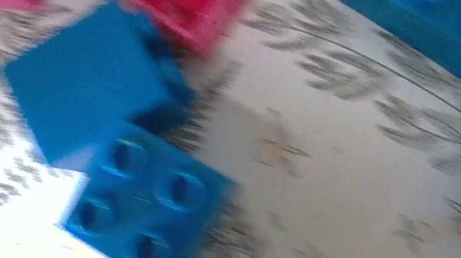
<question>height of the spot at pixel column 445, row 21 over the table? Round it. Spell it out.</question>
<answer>Two centimetres</answer>
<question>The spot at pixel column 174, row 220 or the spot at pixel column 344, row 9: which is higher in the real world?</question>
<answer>The spot at pixel column 174, row 220</answer>
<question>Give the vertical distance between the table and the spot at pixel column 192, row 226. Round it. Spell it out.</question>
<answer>Four centimetres</answer>
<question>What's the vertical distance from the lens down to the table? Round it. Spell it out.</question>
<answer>Fifteen centimetres</answer>
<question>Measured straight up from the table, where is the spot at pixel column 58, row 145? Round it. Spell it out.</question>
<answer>Three centimetres</answer>
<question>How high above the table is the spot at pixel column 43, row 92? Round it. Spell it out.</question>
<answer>Three centimetres</answer>
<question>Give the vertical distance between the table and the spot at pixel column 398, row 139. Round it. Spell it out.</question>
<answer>Zero centimetres</answer>
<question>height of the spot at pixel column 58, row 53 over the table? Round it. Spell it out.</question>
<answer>Three centimetres</answer>
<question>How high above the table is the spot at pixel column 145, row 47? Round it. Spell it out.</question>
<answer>Three centimetres</answer>
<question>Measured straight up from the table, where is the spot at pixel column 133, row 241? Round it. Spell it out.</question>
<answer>Four centimetres</answer>
